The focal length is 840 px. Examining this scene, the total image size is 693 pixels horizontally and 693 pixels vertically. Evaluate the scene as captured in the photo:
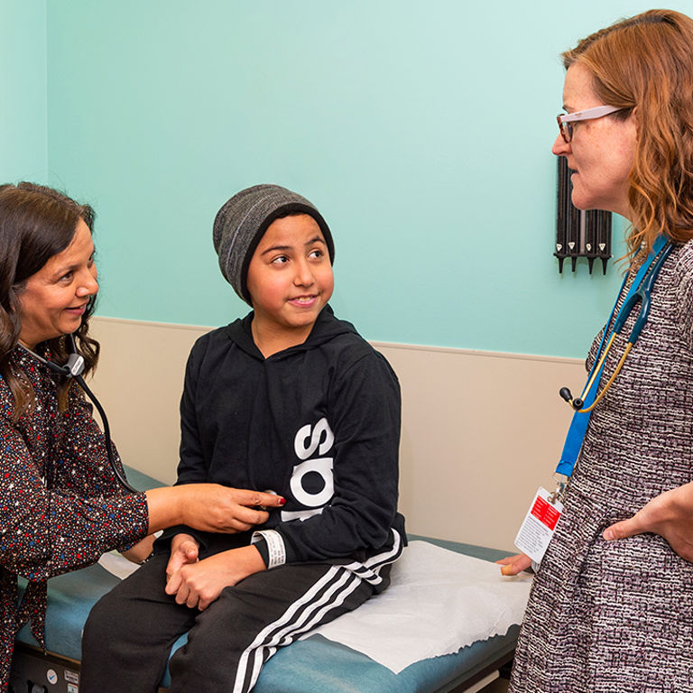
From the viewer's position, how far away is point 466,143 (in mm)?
2098

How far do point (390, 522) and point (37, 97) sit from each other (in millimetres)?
2092

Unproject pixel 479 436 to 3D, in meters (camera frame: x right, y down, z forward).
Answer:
(0.34, 0.23, 2.15)

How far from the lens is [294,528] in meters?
1.56

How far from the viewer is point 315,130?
2.34 meters

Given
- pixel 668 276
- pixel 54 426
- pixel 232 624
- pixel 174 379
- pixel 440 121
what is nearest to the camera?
pixel 668 276

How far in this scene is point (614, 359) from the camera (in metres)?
1.09

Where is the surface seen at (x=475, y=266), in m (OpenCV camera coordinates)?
(0.32, -0.20, 2.13)

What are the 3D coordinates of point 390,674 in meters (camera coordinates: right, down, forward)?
(0.07, 0.54, 1.39)

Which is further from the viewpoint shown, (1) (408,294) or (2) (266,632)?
(1) (408,294)

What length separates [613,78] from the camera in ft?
3.59

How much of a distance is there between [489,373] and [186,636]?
99 cm

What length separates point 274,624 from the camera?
1443 millimetres

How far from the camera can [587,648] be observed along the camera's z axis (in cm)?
108

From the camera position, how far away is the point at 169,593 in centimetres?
154

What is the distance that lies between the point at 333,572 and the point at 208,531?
256 mm

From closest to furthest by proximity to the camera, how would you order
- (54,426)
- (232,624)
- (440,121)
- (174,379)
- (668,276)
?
(668,276)
(232,624)
(54,426)
(440,121)
(174,379)

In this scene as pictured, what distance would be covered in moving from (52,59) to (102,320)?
913 mm

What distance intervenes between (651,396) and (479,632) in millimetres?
724

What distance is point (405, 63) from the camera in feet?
7.09

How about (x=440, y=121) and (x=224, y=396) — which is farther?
(x=440, y=121)

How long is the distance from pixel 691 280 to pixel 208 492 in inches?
38.7

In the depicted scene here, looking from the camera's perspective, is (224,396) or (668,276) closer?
(668,276)
